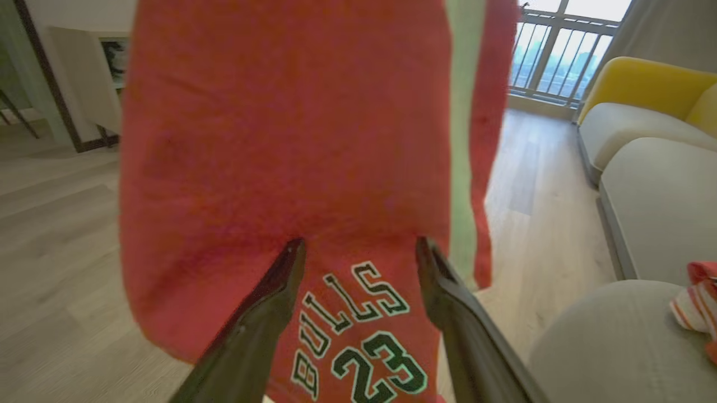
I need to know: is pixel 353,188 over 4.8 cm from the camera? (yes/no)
yes
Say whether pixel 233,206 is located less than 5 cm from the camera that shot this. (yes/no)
no
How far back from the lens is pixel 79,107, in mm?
1211 mm
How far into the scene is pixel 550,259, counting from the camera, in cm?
92.1 cm
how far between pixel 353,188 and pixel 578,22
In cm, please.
389.6 cm
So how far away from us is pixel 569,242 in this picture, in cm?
101.8 cm
